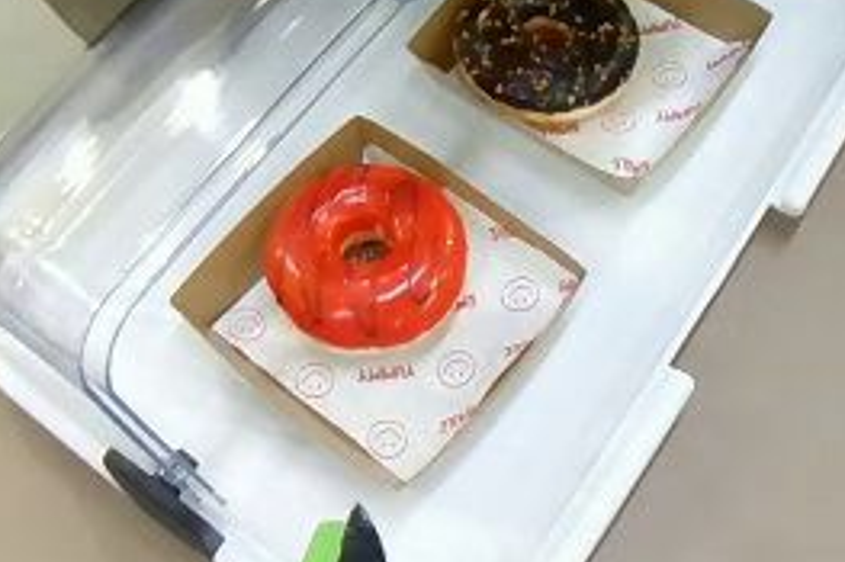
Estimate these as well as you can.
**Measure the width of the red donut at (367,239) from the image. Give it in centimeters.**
8.8 cm.

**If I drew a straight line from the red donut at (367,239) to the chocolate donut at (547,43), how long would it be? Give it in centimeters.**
14.0 cm.

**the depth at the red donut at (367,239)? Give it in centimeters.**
51.7 cm.

